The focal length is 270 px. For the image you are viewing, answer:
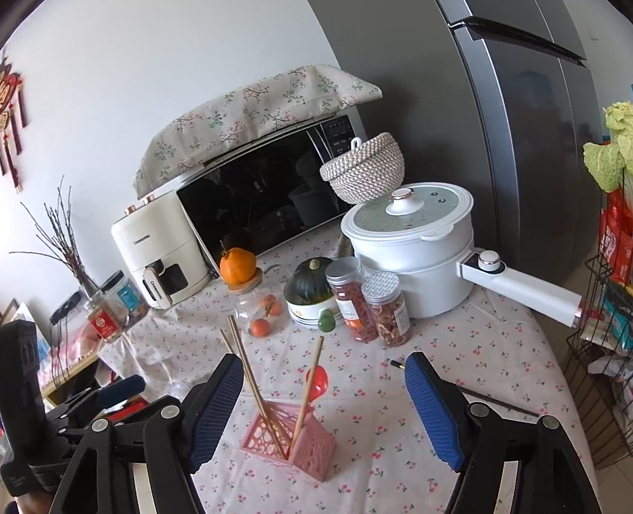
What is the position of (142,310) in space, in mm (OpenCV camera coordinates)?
(-532, 146, 685)

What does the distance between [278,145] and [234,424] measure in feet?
1.904

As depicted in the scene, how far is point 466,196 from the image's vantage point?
0.391 meters

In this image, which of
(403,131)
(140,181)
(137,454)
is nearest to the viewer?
(137,454)

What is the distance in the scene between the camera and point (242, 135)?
53.3 cm

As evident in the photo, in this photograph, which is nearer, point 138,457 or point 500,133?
point 138,457

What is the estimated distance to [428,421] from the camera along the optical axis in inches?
3.19

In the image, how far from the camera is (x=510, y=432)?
5.7 centimetres

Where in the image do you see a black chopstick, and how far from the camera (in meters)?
(509, 406), 0.241 meters

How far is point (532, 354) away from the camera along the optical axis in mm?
283

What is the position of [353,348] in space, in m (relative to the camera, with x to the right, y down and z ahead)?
(0.065, 0.162, 0.453)

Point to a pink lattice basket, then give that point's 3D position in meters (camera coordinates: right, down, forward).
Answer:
(299, 444), at (-0.020, 0.195, 0.232)

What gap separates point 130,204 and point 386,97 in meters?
0.912

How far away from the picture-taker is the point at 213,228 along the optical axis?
602mm

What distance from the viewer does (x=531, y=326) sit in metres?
0.323

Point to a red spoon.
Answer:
(317,382)

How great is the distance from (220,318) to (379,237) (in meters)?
0.532

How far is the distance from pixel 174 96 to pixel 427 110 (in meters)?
0.791

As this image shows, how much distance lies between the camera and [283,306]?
62.0cm

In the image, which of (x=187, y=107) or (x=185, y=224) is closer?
(x=185, y=224)
